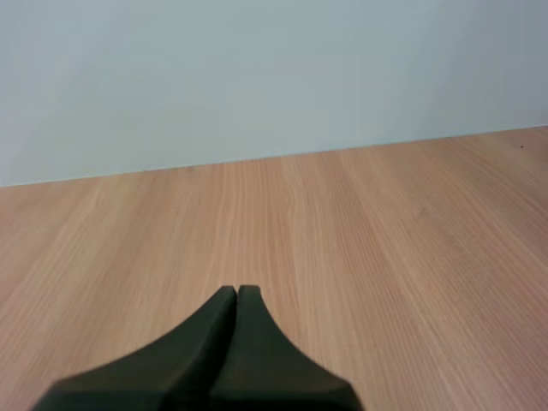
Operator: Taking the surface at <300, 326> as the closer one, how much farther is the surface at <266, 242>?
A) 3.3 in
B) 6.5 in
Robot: A
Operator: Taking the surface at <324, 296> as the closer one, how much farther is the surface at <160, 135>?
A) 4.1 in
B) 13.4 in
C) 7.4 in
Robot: C
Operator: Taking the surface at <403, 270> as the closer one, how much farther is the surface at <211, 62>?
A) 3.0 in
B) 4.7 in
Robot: B
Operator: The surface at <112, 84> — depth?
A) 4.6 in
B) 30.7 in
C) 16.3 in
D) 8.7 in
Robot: C
